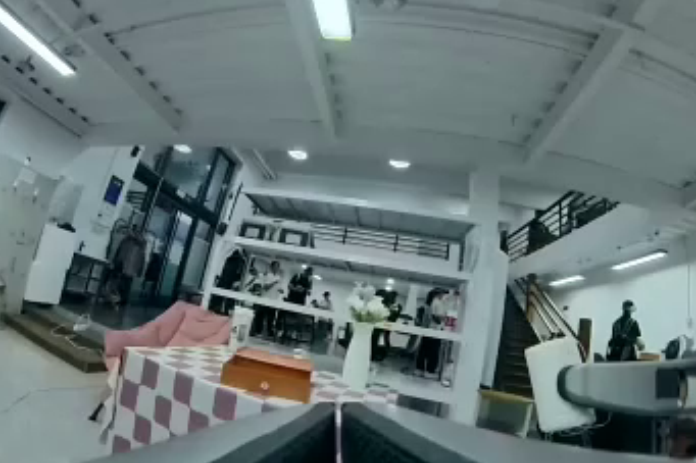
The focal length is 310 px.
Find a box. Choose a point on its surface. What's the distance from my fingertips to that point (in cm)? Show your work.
Where the fingertips would meet: pixel (356, 397), depth ≈ 11.0 cm
Box: pixel (268, 378), depth ≈ 76.8 cm
Forward = object depth − fingertip depth = 76.8 − 11.0 = 65.8 cm
Right of the fingertips ≈ -18.3 cm
Down from the fingertips ≈ 26.8 cm
Distance = √(forward² + right² + down²) = √(65.8² + (-18.3)² + 26.8²) = 73.4 cm
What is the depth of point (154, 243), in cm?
578.9
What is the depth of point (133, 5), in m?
1.743
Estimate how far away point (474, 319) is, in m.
2.258
